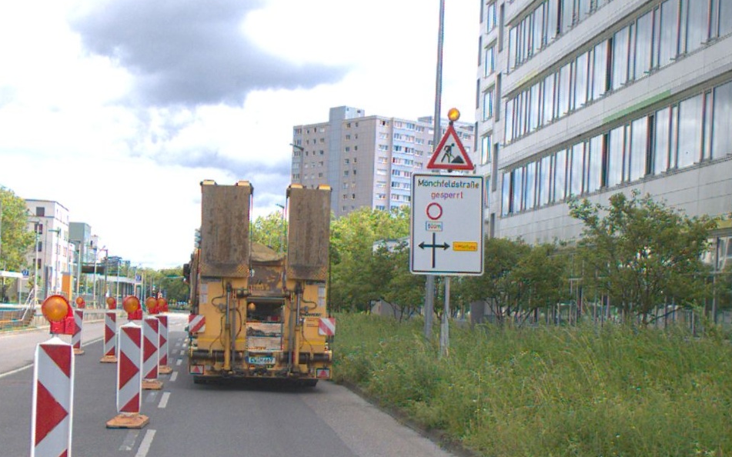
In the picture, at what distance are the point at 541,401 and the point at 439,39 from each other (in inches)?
447

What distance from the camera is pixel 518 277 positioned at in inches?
1205

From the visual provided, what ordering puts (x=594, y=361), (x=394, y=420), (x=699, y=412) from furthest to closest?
(x=394, y=420)
(x=594, y=361)
(x=699, y=412)

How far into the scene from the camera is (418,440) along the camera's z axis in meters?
14.3

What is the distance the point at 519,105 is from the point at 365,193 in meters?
38.5

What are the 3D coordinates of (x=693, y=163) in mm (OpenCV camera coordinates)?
(9481, -1780, 36420)

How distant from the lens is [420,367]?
16.4 meters

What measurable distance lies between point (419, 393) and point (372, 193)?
5092 millimetres

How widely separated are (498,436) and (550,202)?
39.8 metres

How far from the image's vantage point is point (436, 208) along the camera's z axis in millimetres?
20740

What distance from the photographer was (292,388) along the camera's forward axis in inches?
889

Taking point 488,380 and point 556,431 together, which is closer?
point 556,431

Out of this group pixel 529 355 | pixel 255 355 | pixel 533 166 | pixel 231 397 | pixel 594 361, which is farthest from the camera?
pixel 533 166

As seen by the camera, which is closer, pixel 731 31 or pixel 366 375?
pixel 366 375

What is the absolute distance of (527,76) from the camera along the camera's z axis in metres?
55.6

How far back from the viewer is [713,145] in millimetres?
35691

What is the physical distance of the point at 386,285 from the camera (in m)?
48.4

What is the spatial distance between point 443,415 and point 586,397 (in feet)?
11.2

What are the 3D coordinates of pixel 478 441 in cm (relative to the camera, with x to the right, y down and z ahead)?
(117, 212, 1293)

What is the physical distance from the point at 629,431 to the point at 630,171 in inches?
1295

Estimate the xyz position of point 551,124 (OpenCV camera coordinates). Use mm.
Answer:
(7686, -4085, 52137)

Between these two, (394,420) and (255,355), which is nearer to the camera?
(394,420)

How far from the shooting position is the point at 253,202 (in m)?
21.0
